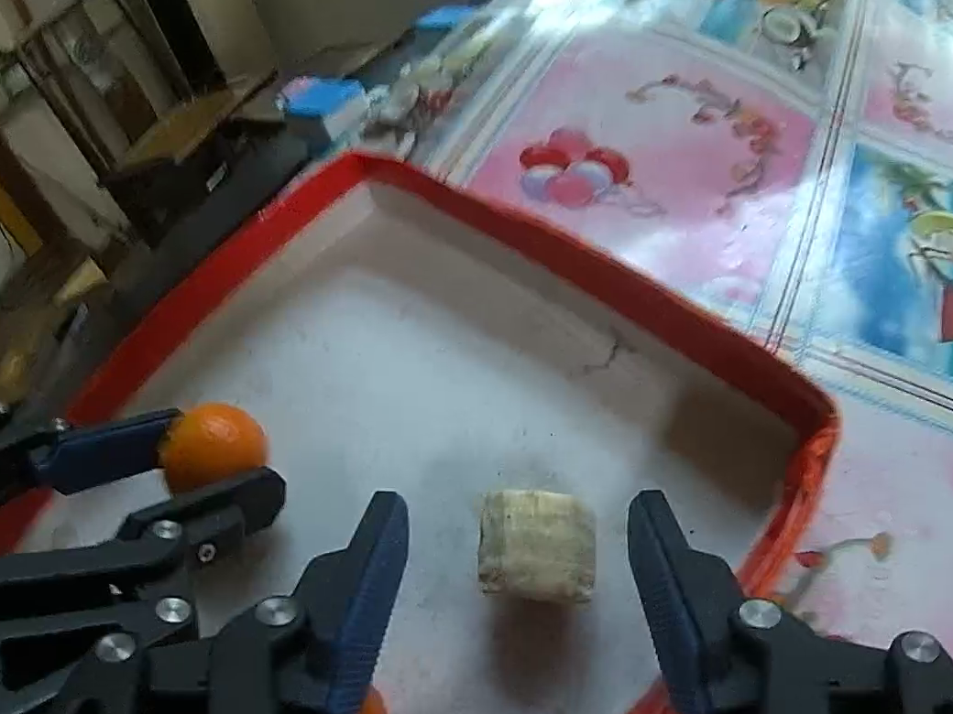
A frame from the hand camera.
grip width for the beige block = 1.0 in
larger camera distance the beige block or the orange = the orange
